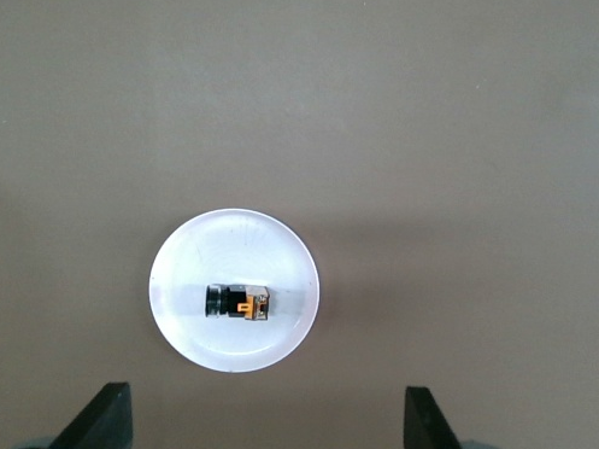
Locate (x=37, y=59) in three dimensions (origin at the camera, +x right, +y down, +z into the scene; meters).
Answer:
(-0.273, -0.172, 0.485)

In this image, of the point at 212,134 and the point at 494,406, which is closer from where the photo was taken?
the point at 212,134

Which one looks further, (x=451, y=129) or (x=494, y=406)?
(x=494, y=406)

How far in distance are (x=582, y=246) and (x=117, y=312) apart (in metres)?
0.539

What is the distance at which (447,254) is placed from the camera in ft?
1.738

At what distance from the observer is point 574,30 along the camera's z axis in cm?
49.8

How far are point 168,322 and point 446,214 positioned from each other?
0.335 meters

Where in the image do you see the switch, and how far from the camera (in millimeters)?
(236, 301), 494 millimeters

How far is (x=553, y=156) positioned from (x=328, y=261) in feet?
0.913

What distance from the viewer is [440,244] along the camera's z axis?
528 mm

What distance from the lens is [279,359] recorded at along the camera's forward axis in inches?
20.59

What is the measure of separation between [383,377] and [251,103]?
13.70 inches

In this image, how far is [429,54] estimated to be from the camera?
1.632ft

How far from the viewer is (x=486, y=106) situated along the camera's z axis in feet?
1.664

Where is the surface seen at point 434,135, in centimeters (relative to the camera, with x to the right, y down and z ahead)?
(14.8, -9.7, 51.0)

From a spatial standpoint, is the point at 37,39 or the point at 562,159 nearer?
the point at 37,39

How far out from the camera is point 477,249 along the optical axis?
530 millimetres

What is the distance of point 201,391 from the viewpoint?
54.4cm
